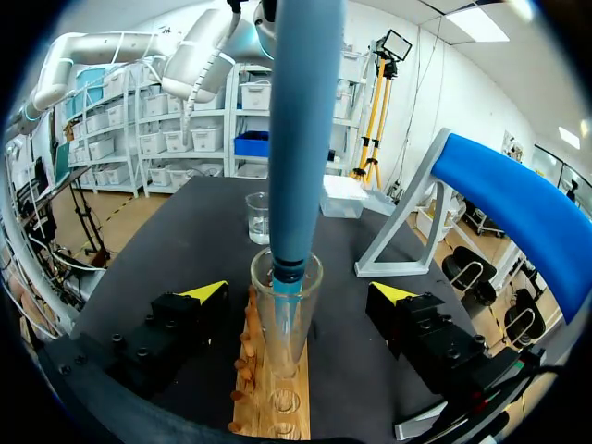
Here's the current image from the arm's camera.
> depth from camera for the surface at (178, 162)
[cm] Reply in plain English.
The surface at (178, 162) appears at a camera distance of 191.7 centimetres.
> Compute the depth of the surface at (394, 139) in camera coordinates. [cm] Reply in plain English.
The depth of the surface at (394, 139) is 210.3 centimetres.
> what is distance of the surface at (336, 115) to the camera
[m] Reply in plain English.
The surface at (336, 115) lies at roughly 1.490 metres from the camera.
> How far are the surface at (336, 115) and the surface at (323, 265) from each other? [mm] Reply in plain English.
Measured in 3D, the distance from the surface at (336, 115) to the surface at (323, 265) is 1509 millimetres.
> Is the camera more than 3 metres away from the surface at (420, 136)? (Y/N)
N
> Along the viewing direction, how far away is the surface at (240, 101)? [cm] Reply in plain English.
The surface at (240, 101) sits 154.0 centimetres from the camera.
